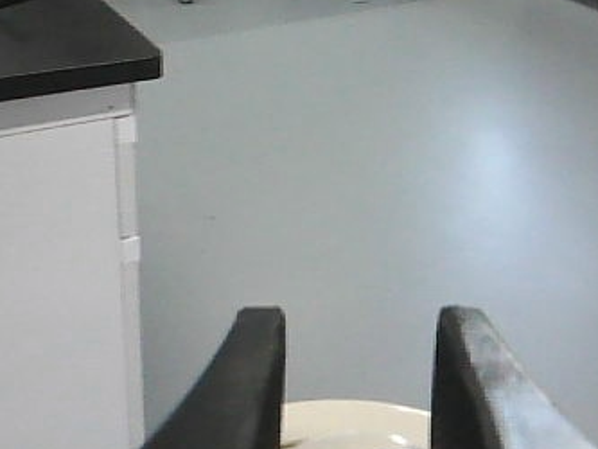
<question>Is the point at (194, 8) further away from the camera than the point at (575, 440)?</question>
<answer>yes</answer>
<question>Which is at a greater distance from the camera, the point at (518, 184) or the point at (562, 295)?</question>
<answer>point at (518, 184)</answer>
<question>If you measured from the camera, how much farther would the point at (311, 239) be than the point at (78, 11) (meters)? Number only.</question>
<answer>1.05</answer>
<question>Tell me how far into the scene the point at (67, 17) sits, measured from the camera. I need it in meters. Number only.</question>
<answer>0.99</answer>
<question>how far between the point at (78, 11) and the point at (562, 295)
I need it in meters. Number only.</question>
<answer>1.27</answer>
